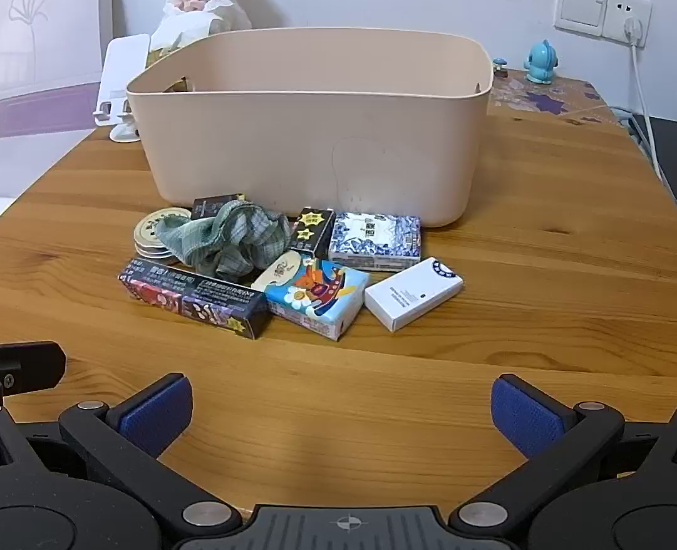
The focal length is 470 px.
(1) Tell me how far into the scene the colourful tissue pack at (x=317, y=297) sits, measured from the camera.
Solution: 28.8 centimetres.
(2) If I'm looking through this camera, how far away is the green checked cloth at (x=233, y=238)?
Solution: 29.2 centimetres.
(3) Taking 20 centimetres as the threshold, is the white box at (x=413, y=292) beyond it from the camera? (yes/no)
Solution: Yes.
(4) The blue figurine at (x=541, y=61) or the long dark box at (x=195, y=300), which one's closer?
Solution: The long dark box.
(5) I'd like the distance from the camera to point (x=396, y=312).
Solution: 28.6 centimetres.
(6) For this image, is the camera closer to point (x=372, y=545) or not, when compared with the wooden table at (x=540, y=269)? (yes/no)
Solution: Yes.
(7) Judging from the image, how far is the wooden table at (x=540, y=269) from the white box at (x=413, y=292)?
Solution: 11.1 centimetres.
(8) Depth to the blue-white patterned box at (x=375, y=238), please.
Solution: 33.1 centimetres.
